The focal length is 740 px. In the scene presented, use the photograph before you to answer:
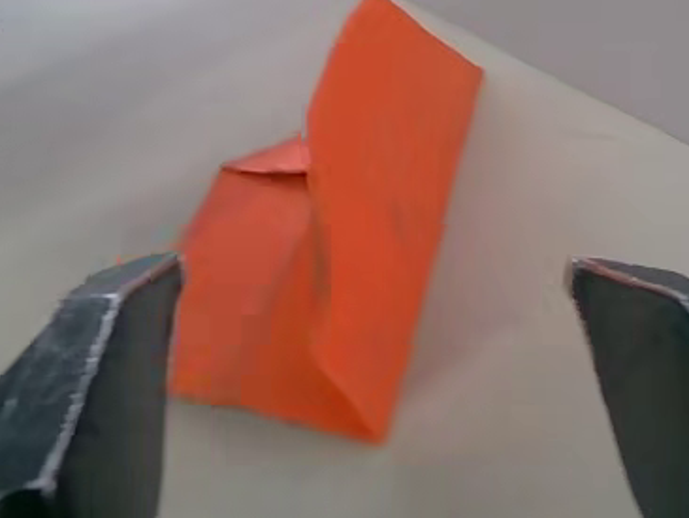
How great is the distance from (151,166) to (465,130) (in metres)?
0.106

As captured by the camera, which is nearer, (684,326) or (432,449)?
(684,326)

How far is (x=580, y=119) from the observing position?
25.5 centimetres

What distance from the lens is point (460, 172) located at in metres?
0.239

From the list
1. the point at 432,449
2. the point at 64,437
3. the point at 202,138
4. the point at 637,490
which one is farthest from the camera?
the point at 202,138

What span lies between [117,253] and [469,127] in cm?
12.4

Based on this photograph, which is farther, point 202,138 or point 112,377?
point 202,138

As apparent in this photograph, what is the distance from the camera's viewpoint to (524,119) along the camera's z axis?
0.841 feet

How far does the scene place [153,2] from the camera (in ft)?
1.063

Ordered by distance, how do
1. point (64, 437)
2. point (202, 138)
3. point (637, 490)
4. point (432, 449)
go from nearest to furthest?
point (64, 437), point (637, 490), point (432, 449), point (202, 138)

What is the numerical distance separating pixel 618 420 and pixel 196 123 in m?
0.201

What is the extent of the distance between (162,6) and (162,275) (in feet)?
0.852

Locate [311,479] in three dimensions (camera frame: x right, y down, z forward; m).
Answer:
(-0.007, 0.049, 0.171)

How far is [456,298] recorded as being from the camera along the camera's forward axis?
203 millimetres

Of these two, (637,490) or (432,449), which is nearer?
(637,490)

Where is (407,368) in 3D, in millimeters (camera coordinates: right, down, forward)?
(16, 27, 188)

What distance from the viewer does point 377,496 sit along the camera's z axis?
0.549ft

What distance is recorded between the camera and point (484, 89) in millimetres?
268

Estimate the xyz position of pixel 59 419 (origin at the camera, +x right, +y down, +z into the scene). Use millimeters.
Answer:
(-24, 14, 64)

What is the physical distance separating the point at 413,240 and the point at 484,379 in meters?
0.041

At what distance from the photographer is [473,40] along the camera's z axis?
291mm

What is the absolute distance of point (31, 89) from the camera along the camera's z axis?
0.926 ft

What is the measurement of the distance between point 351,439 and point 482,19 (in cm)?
19.6
